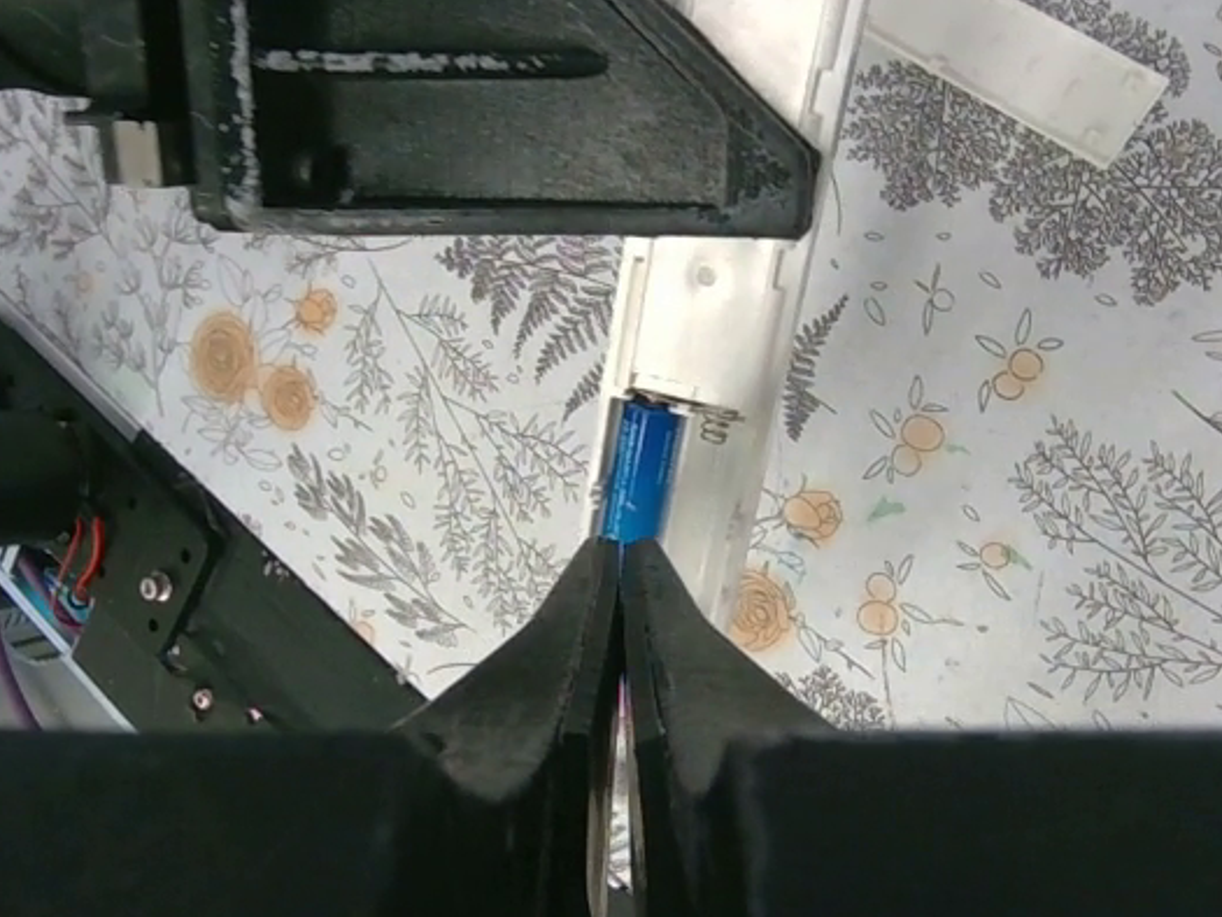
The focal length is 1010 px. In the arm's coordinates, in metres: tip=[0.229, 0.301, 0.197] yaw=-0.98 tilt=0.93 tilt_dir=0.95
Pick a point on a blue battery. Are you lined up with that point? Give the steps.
Blue battery: at (648, 424)
Going straight down, the gripper lands at: (884, 477)
Offset right in the image ≈ -0.004 m
Offset up in the image ≈ 0.019 m
Image right, in the arm's axes = (cos(yaw), sin(yaw)) = (cos(-0.98), sin(-0.98)) = (0.557, -0.830)
Image up, in the arm's axes = (-sin(yaw), cos(yaw)) = (0.830, 0.557)
Move = offset right · image right + offset up · image up = -0.004 · (0.557, -0.830) + 0.019 · (0.830, 0.557) = (0.014, 0.014) m
New position = tip + move = (0.229, 0.301) + (0.014, 0.014) = (0.243, 0.315) m
Distance to move = √(0.014² + 0.014²) = 0.01980 m
Lined up (within 0.02 m)? 0.01980 < 0.02, so yes
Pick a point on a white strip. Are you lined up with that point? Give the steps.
White strip: at (948, 22)
Going straight down, the gripper lands at: (884, 477)
Offset right in the image ≈ 0.019 m
Offset up in the image ≈ 0.140 m
Image right, in the arm's axes = (cos(yaw), sin(yaw)) = (cos(-0.98), sin(-0.98)) = (0.557, -0.830)
Image up, in the arm's axes = (-sin(yaw), cos(yaw)) = (0.830, 0.557)
Move = offset right · image right + offset up · image up = 0.019 · (0.557, -0.830) + 0.140 · (0.830, 0.557) = (0.127, 0.062) m
New position = tip + move = (0.229, 0.301) + (0.127, 0.062) = (0.356, 0.363) m
Distance to move = √(0.127² + 0.062²) = 0.141 m
Lined up (within 0.02 m)? 0.141 ≥ 0.02, so no
